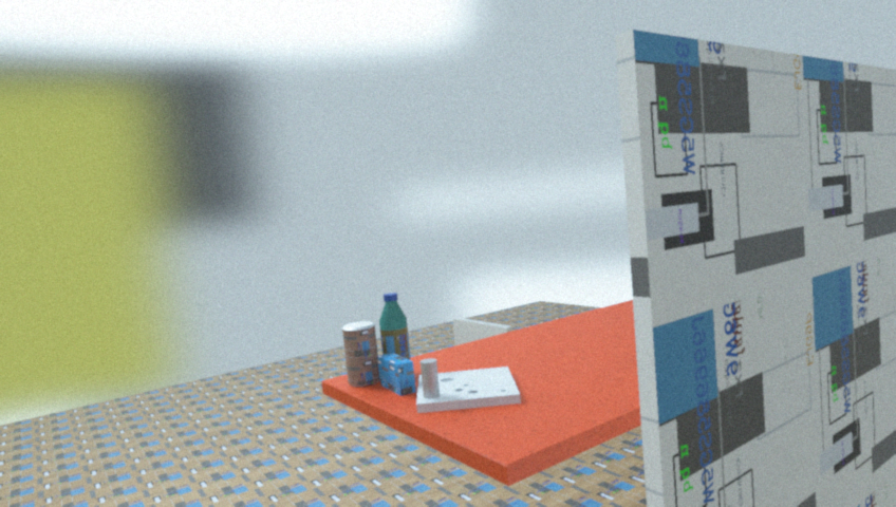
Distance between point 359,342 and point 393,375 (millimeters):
104
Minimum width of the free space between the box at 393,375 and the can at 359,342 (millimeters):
11
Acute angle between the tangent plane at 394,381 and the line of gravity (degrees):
0
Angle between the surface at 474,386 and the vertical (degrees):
88
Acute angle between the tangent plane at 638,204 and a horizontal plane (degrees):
90
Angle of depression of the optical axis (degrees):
5
